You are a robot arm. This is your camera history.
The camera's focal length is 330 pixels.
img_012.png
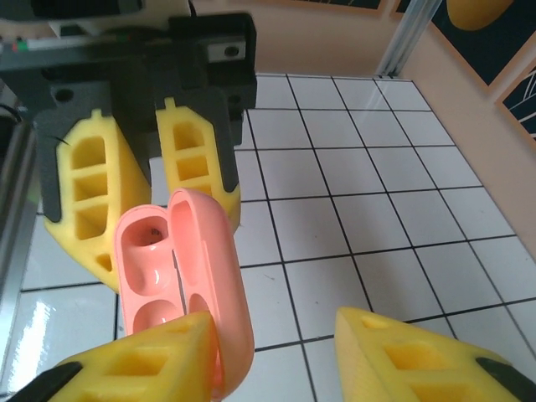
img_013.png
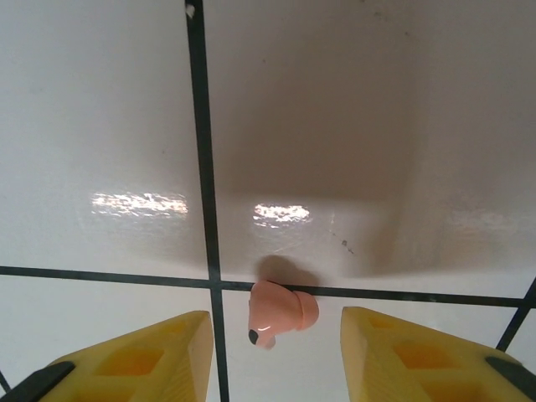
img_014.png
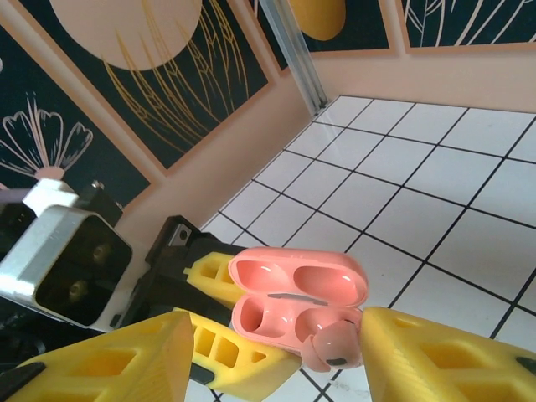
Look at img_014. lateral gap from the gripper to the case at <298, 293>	1 centimetre to the right
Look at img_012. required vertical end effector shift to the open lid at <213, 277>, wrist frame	2 centimetres up
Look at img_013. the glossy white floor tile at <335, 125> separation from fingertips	6 centimetres
